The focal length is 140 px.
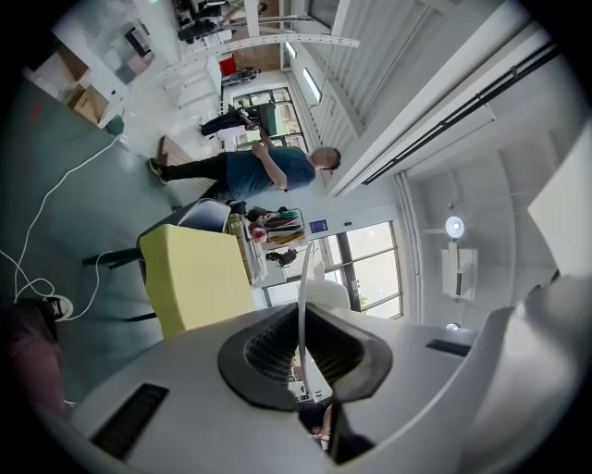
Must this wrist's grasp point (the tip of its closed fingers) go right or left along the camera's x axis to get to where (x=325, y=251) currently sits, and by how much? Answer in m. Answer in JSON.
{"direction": "right", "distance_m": 0.750}

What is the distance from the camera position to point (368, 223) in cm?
371.9

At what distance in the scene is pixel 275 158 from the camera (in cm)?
103.0

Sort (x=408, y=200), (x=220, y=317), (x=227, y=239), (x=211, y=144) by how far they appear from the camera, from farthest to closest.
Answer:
(x=408, y=200) > (x=211, y=144) > (x=227, y=239) > (x=220, y=317)

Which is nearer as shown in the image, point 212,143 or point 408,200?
point 212,143

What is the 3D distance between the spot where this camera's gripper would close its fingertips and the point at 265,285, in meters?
3.421

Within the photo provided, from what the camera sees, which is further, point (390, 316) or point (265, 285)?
point (390, 316)

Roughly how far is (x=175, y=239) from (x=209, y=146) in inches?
136.26

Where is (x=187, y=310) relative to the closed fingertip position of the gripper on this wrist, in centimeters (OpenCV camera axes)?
(-35.1, 18.0, 22.5)

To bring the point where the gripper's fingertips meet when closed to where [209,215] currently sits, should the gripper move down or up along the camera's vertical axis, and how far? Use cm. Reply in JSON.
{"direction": "up", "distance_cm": 14.8}

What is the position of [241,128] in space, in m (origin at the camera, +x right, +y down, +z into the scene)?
(-1.555, -2.960, 3.162)

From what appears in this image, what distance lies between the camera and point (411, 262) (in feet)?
11.957

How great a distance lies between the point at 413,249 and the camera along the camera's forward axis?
11.507 feet

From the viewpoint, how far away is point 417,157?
2584mm

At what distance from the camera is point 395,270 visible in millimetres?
4035

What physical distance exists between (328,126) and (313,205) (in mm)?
2013

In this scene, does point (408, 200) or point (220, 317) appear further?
point (408, 200)

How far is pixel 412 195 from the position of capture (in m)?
3.549

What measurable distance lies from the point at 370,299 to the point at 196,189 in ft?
16.925

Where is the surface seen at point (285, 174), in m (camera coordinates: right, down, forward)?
(-0.101, -0.477, 1.045)

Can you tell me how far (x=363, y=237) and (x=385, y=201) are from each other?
1286 mm

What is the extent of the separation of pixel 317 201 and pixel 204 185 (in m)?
2.608

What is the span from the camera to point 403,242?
3730mm

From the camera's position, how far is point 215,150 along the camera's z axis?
2979mm

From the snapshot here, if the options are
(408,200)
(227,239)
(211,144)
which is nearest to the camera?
(227,239)

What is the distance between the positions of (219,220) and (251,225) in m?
1.846

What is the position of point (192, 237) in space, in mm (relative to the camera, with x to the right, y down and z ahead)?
(-406, 8, 466)
